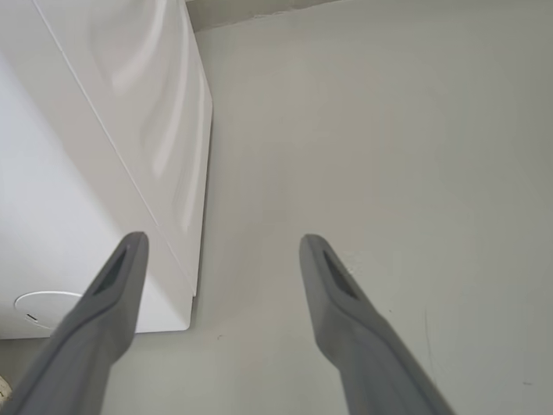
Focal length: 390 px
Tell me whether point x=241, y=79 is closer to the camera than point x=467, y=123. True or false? false
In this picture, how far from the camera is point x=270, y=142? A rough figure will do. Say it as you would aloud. five hundred eighty-eight millimetres
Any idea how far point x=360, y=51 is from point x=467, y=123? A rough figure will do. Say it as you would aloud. two hundred thirty-three millimetres
